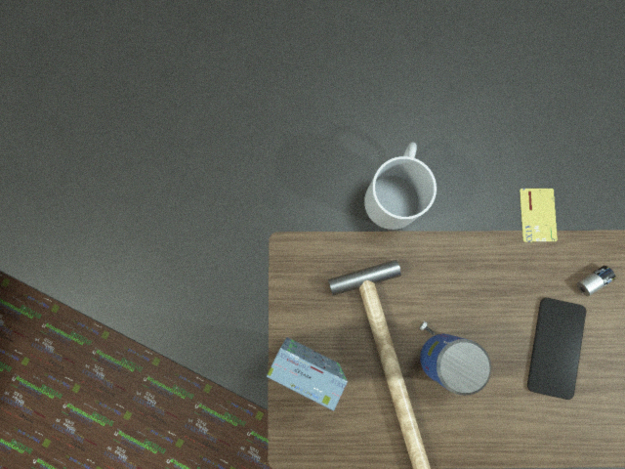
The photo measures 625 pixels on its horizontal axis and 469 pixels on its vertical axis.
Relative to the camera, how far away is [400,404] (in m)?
0.753

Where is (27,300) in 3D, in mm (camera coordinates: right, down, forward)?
(-852, 197, 1518)

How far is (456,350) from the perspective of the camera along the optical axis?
0.680m

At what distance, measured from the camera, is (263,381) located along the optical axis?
2.562 feet

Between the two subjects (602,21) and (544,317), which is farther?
(602,21)

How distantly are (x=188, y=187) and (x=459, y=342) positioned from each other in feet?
1.556

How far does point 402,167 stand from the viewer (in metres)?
0.761

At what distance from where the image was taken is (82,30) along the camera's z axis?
0.850 metres

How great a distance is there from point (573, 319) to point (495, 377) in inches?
5.98

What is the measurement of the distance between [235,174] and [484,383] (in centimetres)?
48.3

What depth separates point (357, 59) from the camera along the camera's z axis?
0.846m

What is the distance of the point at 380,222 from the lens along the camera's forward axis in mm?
782

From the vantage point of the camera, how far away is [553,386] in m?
0.774

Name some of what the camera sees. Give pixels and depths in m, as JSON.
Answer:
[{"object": "mug", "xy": [400, 191], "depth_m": 0.815}, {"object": "phone", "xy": [557, 348], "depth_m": 0.781}]

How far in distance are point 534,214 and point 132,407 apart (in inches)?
48.45

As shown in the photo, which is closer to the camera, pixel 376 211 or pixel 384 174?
pixel 376 211

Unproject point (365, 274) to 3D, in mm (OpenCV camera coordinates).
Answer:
(81, 60, 776)

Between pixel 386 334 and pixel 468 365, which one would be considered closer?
pixel 468 365
